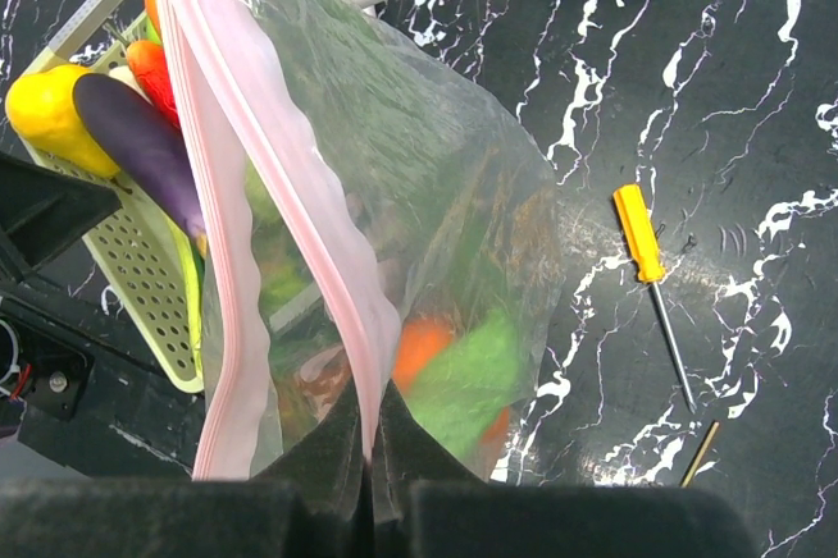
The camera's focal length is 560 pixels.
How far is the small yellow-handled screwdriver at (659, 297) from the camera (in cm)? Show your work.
Actual size ≈ 16.3 cm
Endpoints: (625, 185), (694, 411)
Apparent size = √((694 - 625)² + (411 - 185)²) = 236 px
Distance = focal length · actual size / apparent size = 560 · 16.3 / 236 = 38.7 cm
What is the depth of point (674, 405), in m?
0.386
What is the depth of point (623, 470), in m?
0.396
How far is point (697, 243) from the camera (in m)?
0.382
